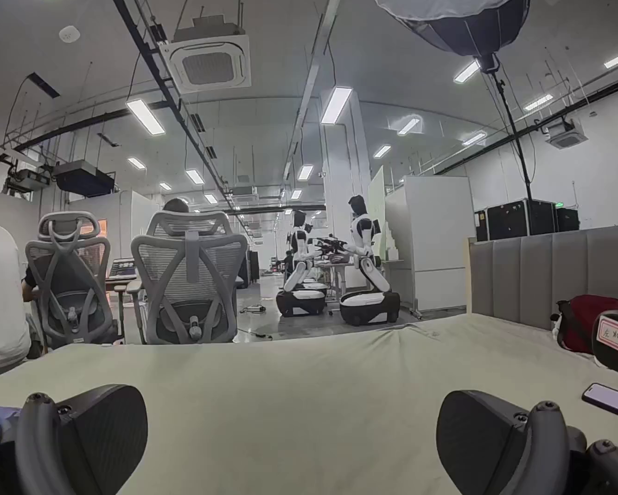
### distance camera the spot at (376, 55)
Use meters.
Its depth is about 4.487 m.

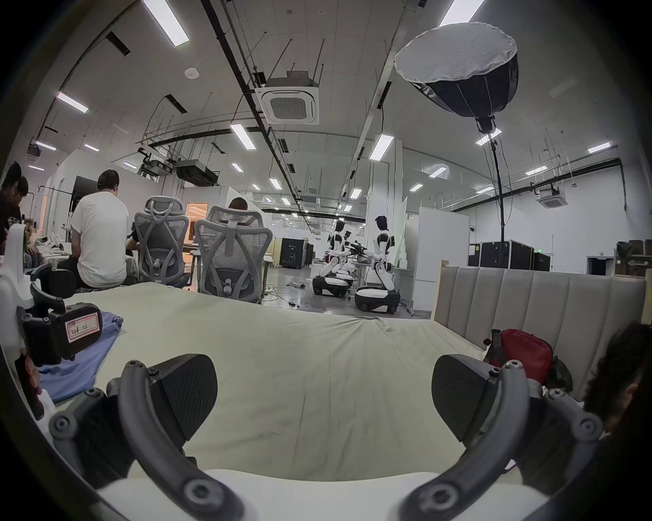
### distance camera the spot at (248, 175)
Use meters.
Its depth is about 7.111 m.

